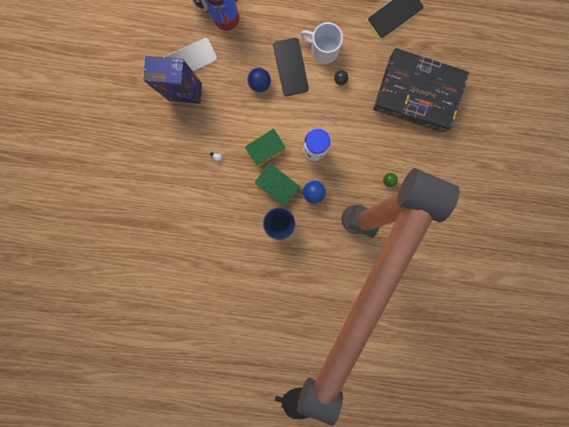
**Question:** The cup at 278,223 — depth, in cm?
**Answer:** 103.6

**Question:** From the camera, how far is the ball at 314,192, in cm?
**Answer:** 96.7

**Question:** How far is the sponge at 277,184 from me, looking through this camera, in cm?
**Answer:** 100.5

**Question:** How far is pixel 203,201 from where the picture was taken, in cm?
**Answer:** 104.3

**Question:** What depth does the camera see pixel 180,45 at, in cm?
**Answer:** 102.7

